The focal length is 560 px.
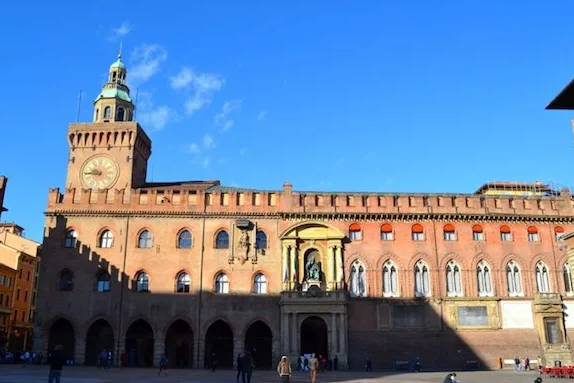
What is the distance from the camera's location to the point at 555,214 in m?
45.6

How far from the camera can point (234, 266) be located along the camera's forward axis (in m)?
42.9

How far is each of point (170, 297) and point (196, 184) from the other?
12123mm

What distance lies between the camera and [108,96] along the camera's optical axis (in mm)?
50289

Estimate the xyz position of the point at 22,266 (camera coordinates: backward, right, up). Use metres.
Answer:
(-68.23, -32.56, -9.24)

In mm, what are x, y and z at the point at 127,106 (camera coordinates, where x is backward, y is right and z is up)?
(-50826, -14596, 7774)

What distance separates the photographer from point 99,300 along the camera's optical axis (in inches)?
1653

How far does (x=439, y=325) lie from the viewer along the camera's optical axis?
42.3m

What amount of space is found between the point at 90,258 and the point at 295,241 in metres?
15.9

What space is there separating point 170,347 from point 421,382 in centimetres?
2253

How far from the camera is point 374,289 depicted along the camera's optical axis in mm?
42885

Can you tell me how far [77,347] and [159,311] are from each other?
21.2 feet

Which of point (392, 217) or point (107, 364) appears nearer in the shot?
point (107, 364)

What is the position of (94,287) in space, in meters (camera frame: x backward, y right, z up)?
(-42.30, -14.68, -7.33)

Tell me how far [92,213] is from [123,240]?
3.37 m

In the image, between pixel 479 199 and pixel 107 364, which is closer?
pixel 107 364

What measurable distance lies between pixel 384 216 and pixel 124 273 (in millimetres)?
20848

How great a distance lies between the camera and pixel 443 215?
44781 millimetres

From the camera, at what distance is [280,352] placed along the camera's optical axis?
41.0 meters

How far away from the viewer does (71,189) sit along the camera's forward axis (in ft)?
147
